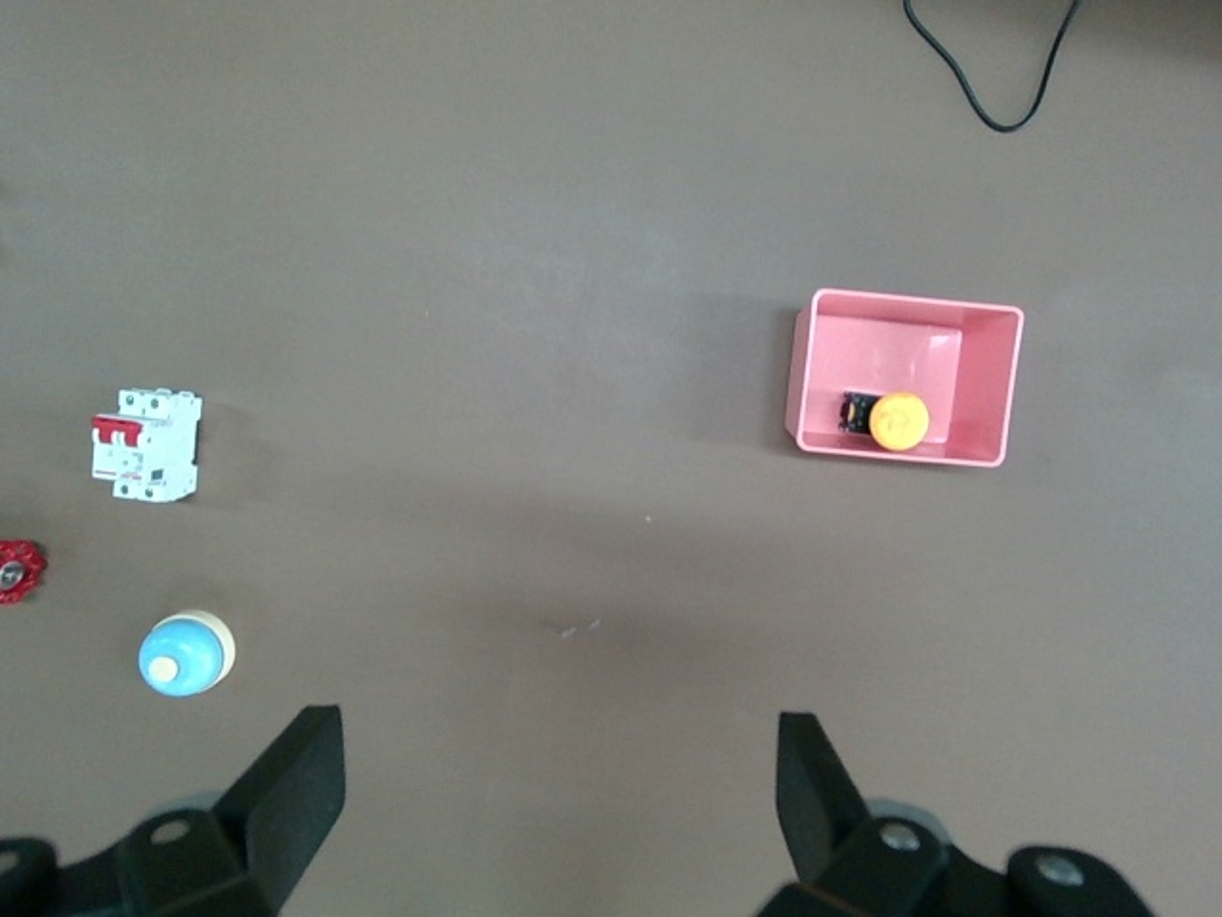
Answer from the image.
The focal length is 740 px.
* **breadth of the yellow cap (metres):** 0.04
* **the pink box depth (from camera) (metres):** 0.56
